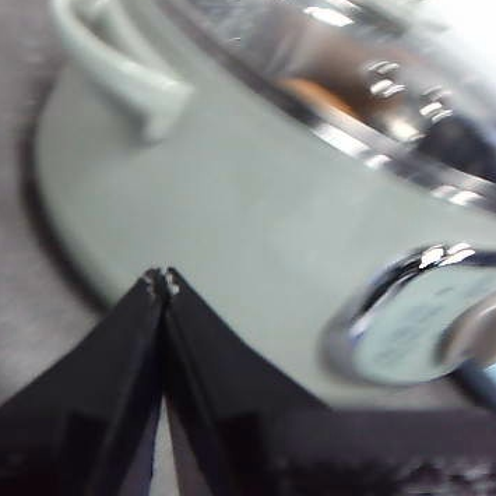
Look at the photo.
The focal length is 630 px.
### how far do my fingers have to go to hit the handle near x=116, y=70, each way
Left 0.015 m, up 0.024 m, forward 0.102 m

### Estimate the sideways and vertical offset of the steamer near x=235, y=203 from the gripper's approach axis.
Right 0.027 m, down 0.023 m

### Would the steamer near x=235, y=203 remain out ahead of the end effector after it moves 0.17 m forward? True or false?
False

